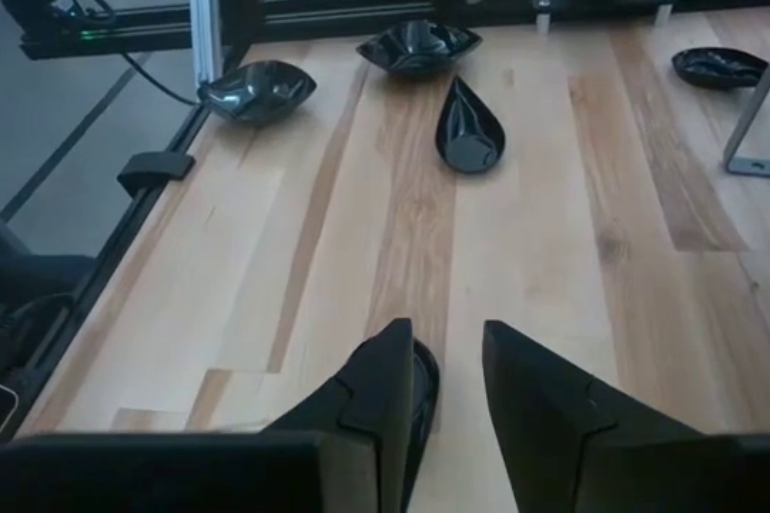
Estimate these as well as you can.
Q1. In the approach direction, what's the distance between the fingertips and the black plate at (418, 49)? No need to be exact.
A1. around 0.36 m

